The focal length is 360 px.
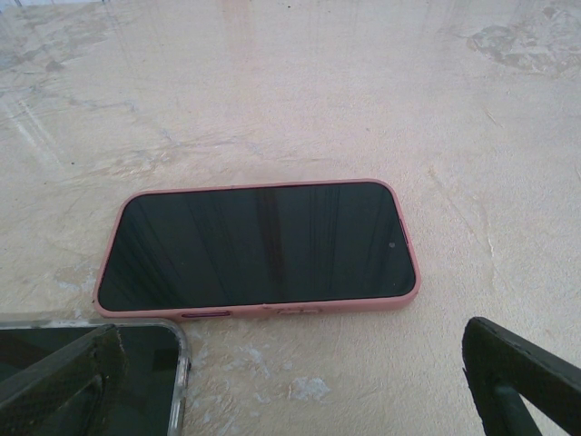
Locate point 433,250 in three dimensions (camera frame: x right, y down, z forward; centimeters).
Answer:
(7.5, 1.8, 18.1)

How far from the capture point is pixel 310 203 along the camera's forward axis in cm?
18.8

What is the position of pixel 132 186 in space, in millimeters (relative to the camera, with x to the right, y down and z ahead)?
(-93, -18, 214)

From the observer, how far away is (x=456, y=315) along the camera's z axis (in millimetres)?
160

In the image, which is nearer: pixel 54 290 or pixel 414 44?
pixel 54 290

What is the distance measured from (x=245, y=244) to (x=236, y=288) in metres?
0.023

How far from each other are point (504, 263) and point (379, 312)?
7.0cm

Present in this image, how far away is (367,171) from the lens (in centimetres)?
21.6

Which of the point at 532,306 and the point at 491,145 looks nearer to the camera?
the point at 532,306

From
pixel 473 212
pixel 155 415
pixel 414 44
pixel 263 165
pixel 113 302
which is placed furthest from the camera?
pixel 414 44

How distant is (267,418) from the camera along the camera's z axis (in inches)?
5.39

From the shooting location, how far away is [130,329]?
0.154 m

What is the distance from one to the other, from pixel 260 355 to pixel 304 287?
0.035m

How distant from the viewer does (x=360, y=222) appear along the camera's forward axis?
0.589 ft

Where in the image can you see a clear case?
[137, 364]

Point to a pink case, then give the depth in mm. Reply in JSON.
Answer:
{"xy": [259, 246], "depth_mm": 173}

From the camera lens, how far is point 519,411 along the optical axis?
0.077 metres

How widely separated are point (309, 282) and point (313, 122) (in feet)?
0.421

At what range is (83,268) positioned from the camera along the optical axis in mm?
180
